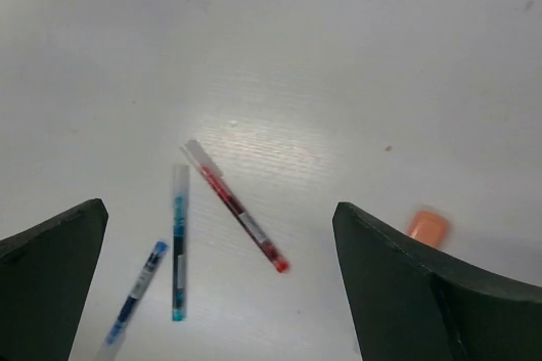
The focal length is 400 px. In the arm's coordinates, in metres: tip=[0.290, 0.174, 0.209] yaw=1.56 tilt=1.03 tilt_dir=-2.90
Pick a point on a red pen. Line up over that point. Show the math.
Red pen: at (234, 207)
Going straight down, the gripper lands at: (316, 206)
Offset right in the picture ≈ -0.069 m
Offset up in the picture ≈ 0.000 m
Picture right, in the arm's axes = (cos(yaw), sin(yaw)) = (cos(1.56), sin(1.56)) = (0.011, 1.000)
Picture up, in the arm's axes = (-sin(yaw), cos(yaw)) = (-1.000, 0.011)
Move = offset right × picture right + offset up × picture up = -0.069 × (0.011, 1.000) + 0.000 × (-1.000, 0.011) = (-0.001, -0.069) m
Goal = tip + move = (0.290, 0.174) + (-0.001, -0.069) = (0.289, 0.105) m
Distance to move = √((-0.001)² + (-0.069)²) = 0.069 m
Lined up already (within 0.02 m)? 0.069 ≥ 0.02, so no
